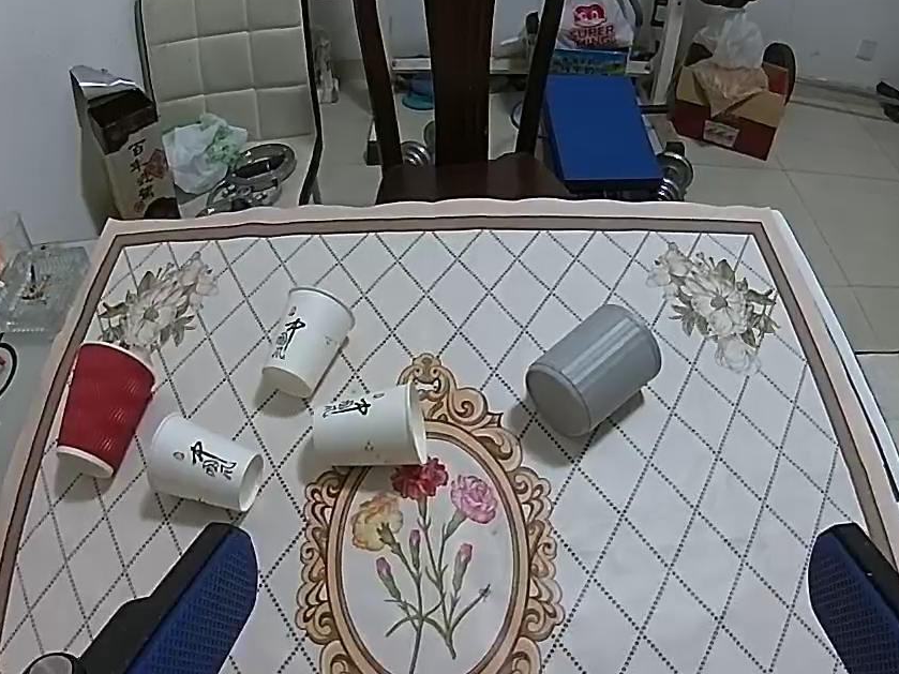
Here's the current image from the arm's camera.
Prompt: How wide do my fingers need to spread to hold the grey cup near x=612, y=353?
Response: 77 millimeters

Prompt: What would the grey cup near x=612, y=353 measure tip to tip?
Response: 125 millimeters

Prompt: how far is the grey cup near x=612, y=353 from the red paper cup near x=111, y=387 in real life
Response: 464 millimeters

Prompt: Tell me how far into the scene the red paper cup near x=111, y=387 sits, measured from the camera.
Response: 524 millimeters

